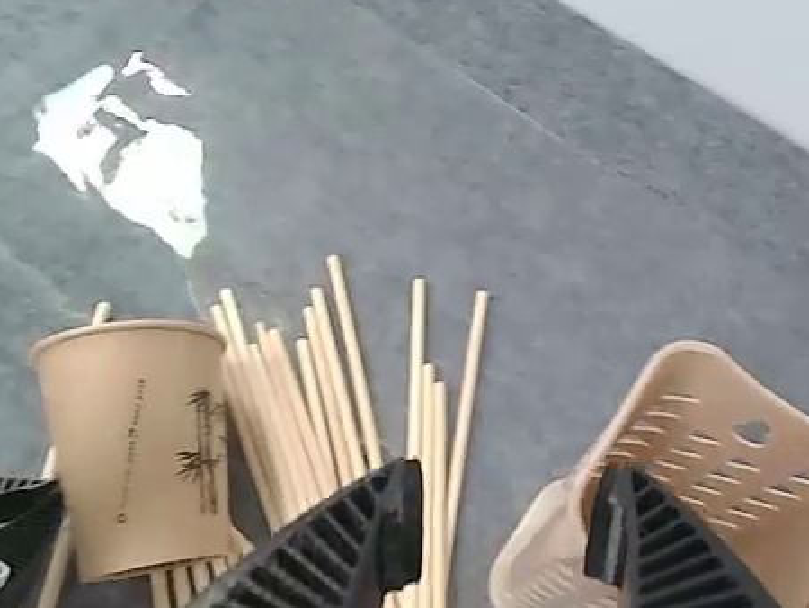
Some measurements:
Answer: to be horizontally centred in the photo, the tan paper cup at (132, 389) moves right.
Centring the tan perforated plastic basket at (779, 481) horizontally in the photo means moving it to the left.
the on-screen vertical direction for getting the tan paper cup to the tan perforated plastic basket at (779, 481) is down
